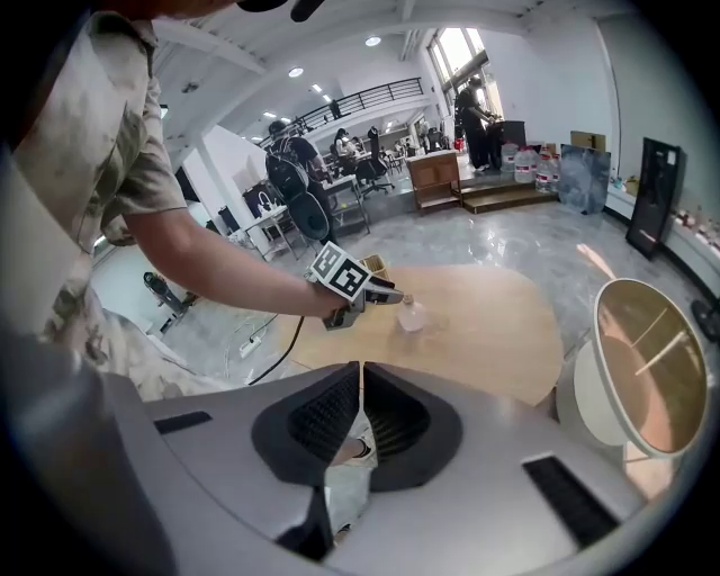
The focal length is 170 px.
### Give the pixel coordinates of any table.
(x=506, y=326)

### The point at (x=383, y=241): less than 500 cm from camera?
Yes

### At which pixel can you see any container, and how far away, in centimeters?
(x=412, y=315), 45 cm

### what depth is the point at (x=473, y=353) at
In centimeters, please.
Approx. 36 cm

